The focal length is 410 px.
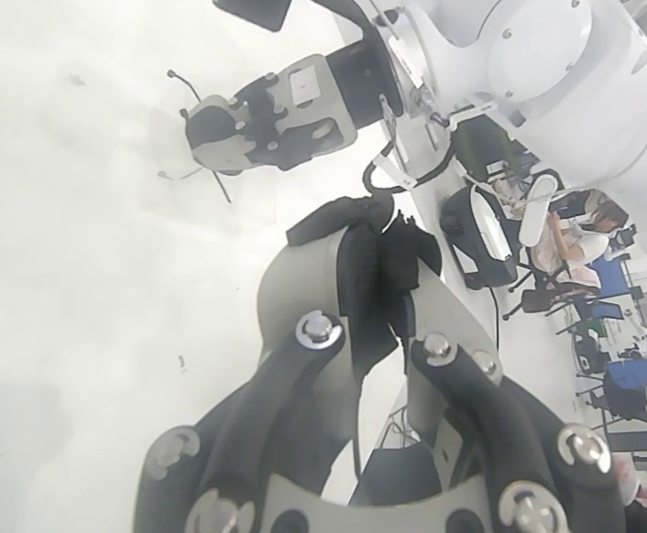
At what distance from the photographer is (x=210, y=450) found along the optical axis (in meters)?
0.079

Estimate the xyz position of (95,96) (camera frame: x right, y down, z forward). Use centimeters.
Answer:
(-15.8, -12.4, 31.8)

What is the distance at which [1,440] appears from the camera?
23.8cm

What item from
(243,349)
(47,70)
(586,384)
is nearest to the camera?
(47,70)

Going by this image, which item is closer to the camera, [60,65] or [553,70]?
[553,70]

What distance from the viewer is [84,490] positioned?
25.8cm

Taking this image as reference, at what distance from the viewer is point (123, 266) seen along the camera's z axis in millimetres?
303

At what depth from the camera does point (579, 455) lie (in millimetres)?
68

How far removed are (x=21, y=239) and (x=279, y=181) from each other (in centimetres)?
23.5

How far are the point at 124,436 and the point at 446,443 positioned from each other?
0.249 meters

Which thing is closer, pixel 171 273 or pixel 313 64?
pixel 313 64

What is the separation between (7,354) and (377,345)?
0.714ft

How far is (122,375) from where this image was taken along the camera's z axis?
287 millimetres

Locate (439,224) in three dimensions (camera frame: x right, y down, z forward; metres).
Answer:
(0.814, -0.290, 2.659)

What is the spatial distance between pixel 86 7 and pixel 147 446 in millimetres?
319

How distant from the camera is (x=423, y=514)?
0.206ft

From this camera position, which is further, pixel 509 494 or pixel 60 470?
pixel 60 470

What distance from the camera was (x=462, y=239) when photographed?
258.2cm

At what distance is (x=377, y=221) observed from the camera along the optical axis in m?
0.131

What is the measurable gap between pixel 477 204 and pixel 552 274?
1.170 m

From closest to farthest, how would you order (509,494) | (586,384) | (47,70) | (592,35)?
(509,494) < (592,35) < (47,70) < (586,384)

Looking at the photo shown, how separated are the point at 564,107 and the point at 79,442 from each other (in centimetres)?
37.1

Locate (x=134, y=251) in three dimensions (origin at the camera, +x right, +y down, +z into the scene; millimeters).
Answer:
(-126, -12, 311)
